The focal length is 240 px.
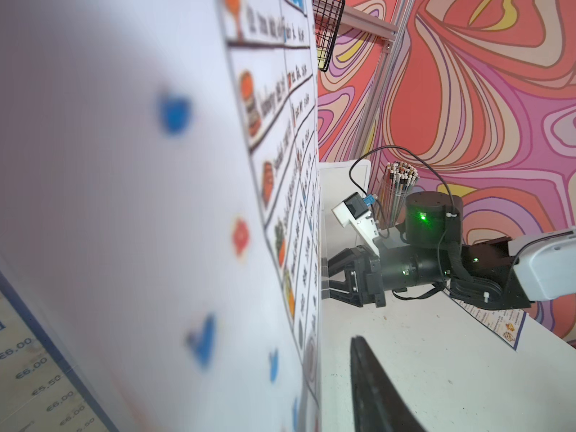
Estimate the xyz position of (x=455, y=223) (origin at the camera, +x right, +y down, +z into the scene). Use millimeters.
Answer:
(227, 9, 307)

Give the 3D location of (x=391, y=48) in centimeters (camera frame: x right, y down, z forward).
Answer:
(29.7, -44.6, 65.9)

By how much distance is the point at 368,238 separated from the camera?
0.35 m

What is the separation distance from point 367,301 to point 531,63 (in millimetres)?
584

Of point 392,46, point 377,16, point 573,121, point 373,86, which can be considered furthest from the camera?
point 373,86

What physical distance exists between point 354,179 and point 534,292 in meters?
0.33

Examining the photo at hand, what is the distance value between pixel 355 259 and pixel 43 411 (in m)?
0.31

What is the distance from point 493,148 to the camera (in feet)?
1.79

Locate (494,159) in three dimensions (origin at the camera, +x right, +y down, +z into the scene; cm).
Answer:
(50.6, -13.0, 54.7)

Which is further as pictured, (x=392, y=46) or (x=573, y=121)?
(x=392, y=46)

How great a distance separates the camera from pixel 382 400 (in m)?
0.06

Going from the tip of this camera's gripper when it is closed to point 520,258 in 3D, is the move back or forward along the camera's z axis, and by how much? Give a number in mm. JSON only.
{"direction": "forward", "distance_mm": 182}

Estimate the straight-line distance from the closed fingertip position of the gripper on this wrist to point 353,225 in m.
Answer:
0.27

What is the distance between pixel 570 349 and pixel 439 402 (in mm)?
387

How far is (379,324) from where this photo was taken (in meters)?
0.46

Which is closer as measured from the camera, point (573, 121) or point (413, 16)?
point (573, 121)

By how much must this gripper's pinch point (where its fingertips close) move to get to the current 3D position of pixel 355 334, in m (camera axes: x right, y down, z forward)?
(0.118, 0.155, 0.344)

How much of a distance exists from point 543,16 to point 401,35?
29.8 cm

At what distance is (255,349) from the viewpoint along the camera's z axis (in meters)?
0.07

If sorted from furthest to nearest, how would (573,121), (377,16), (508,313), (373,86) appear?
(373,86)
(377,16)
(508,313)
(573,121)

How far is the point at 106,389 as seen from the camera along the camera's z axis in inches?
7.95

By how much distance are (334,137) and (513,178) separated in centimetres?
47.2

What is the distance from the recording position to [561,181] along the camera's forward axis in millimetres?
466

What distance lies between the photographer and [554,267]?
0.26 meters

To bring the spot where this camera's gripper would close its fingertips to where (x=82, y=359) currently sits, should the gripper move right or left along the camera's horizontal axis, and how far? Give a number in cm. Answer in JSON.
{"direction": "left", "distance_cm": 15.2}

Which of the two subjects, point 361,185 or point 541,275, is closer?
point 541,275

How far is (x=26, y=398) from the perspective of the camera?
0.17 metres
